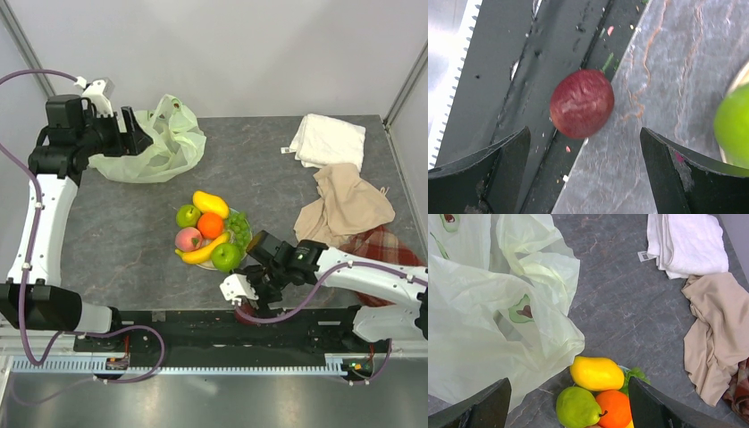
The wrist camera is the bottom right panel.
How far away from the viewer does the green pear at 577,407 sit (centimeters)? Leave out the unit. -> 40.6
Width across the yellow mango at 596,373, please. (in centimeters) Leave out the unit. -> 6.2
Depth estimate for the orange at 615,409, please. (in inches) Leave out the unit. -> 16.8
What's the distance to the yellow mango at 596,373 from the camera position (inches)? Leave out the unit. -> 17.1
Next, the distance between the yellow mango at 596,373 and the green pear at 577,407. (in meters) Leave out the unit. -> 0.071
